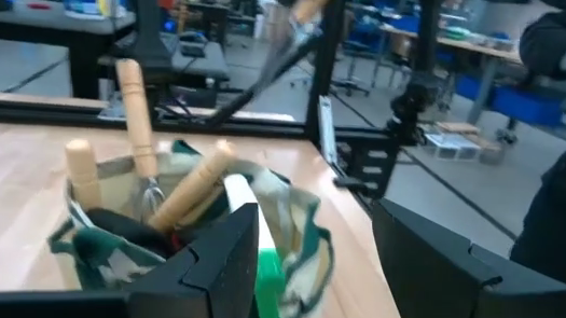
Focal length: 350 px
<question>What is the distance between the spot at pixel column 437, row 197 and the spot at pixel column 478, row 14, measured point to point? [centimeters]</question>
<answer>300</answer>
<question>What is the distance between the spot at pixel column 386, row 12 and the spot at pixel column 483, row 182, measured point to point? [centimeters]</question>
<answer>346</answer>
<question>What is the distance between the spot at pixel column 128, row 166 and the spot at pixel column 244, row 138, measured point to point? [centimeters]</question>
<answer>48</answer>
